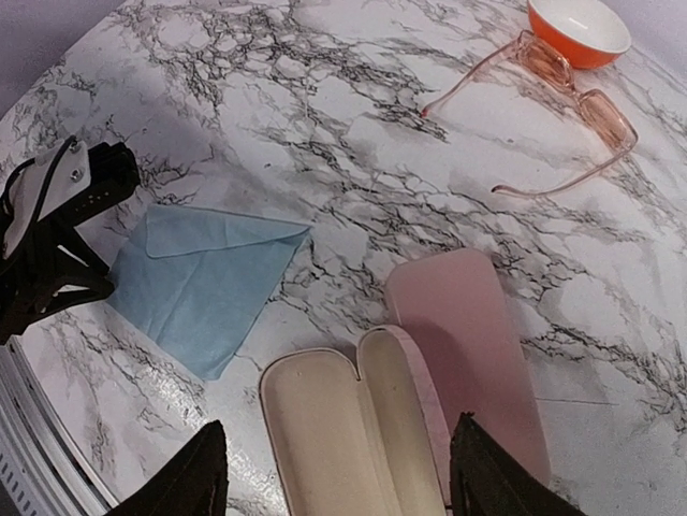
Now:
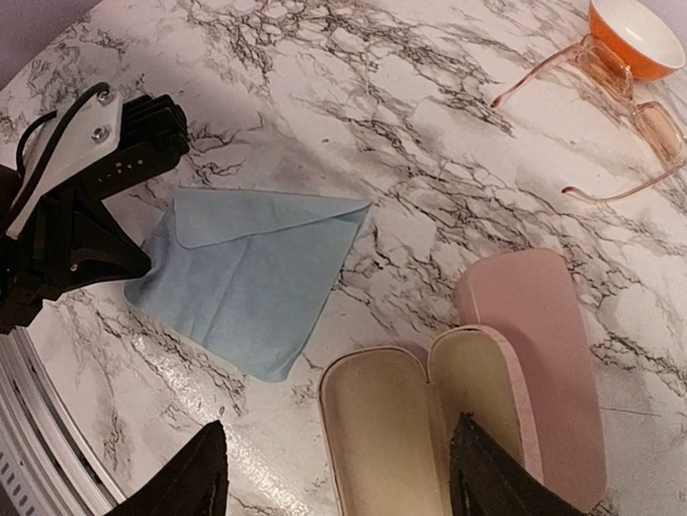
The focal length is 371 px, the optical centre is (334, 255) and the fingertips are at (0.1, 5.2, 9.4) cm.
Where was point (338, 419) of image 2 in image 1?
[281, 416]
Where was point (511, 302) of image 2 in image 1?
[432, 302]
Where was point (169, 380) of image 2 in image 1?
[142, 387]
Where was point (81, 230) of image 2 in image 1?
[60, 258]
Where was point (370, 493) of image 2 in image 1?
[316, 485]
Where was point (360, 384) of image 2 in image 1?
[299, 383]
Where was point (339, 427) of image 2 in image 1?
[283, 423]
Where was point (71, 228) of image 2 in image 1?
[53, 253]
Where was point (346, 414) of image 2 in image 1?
[288, 411]
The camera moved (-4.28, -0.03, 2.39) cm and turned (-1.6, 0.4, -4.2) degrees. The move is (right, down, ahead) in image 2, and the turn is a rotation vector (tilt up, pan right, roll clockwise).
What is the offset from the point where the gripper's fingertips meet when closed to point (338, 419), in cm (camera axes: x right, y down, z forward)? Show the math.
Match in image 1: (281, 416)
Lens distortion: too large to triangulate
Estimated depth ~ 18.2 cm
Right of the camera ~ 0.2 cm
Down from the camera ~ 8.6 cm
From the fingertips = (right, down, depth) - fingertips = (0.2, 8.6, 18.2) - (0.1, 5.2, 9.4) = (0.1, 3.4, 8.8) cm
Would the fingertips close on that exact spot? no
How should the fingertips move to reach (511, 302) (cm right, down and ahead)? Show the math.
Match in image 1: (432, 302)
Lens distortion: too large to triangulate
Estimated depth ~ 18.3 cm
Right of the camera ~ 9.5 cm
Down from the camera ~ 2.5 cm
From the fingertips = (right, down, depth) - fingertips = (9.5, 2.5, 18.3) - (0.1, 5.2, 9.4) = (9.4, -2.7, 8.9) cm
Would the fingertips close on that exact spot? no
